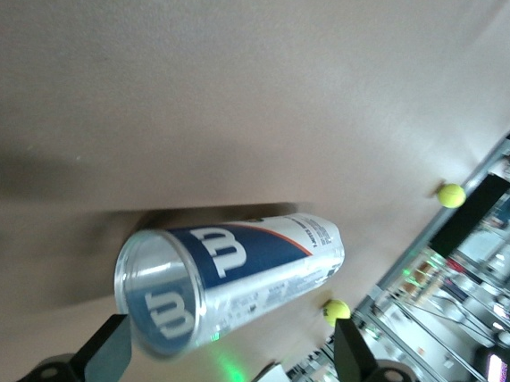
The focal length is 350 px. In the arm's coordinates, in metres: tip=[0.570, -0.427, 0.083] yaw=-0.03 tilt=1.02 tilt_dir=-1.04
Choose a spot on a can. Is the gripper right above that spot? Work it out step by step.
Can: pixel (234, 278)
Spot straight below the gripper: (198, 295)
Offset right in the picture ≈ 0.023 m
Offset up in the picture ≈ -0.009 m (as if seen from straight overhead; perspective puts the point's pixel above the landing spot)
Picture right, in the arm's axes = (cos(yaw), sin(yaw)) = (cos(-0.03), sin(-0.03)) = (1.000, -0.030)
Picture up, in the arm's axes = (-sin(yaw), cos(yaw)) = (0.030, 1.000)
Move = offset right × picture right + offset up × picture up = 0.023 × (1.000, -0.030) + (-0.009) × (0.030, 1.000) = (0.023, -0.010) m
New position = tip + move = (0.570, -0.427) + (0.023, -0.010) = (0.593, -0.437) m
Distance to move = √(0.023² + (-0.010)²) = 0.025 m
Lined up (within 0.02 m)? 0.025 ≥ 0.02, so no
